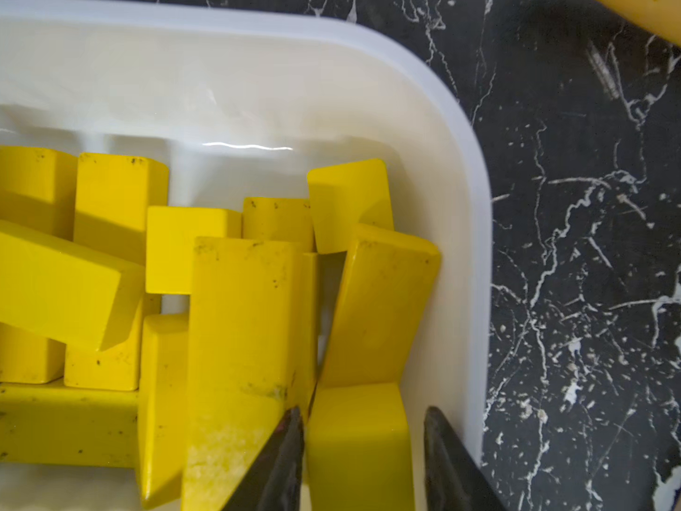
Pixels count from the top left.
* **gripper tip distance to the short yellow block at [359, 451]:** 0.8 centimetres.
